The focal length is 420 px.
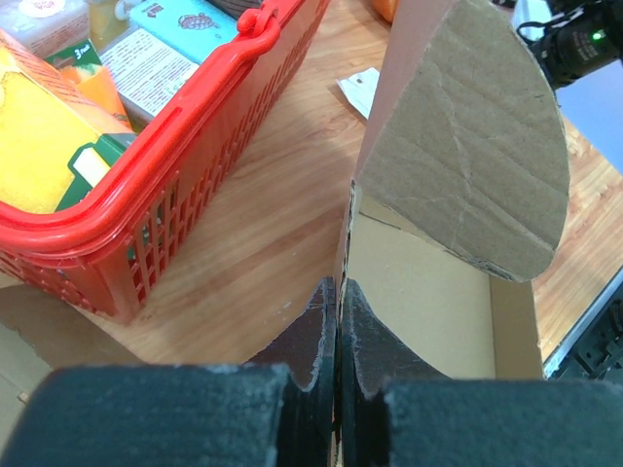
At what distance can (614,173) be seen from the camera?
633mm

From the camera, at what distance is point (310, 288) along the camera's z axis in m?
0.413

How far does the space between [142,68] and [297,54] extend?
166 millimetres

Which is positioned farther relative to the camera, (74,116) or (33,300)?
(33,300)

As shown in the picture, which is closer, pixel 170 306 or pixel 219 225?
pixel 170 306

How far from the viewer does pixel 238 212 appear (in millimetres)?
432

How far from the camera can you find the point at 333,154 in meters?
0.499

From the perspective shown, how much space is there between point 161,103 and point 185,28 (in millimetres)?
86

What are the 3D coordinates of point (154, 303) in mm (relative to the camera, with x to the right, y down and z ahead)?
(-135, 60, 371)

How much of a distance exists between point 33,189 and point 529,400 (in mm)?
246

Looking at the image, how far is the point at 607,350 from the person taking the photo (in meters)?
0.455

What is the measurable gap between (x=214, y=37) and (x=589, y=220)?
0.539 m

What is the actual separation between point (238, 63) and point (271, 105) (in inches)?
11.12

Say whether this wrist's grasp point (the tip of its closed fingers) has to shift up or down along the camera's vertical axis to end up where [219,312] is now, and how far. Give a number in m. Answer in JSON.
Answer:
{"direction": "down", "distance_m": 0.052}

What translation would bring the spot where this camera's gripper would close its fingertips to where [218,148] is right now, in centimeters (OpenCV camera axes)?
(-7.6, -8.0, 15.9)

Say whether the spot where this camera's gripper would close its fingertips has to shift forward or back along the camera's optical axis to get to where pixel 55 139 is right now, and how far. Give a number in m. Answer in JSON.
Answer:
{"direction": "forward", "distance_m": 0.065}

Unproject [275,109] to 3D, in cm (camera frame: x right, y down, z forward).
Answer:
(-4.2, -14.8, 50.7)

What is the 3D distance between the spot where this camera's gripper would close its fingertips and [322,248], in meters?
0.288

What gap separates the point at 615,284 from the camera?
520mm

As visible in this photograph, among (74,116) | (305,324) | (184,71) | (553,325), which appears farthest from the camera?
(553,325)

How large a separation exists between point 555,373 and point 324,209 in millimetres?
310

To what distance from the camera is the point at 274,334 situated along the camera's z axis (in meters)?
0.384

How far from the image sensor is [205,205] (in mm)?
401

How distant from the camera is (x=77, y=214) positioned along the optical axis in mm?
143

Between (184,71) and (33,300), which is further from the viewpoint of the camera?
(184,71)

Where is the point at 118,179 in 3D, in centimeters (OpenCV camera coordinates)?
(-6.8, -1.9, 15.3)

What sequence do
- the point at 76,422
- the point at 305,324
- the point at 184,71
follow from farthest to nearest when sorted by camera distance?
the point at 184,71, the point at 305,324, the point at 76,422
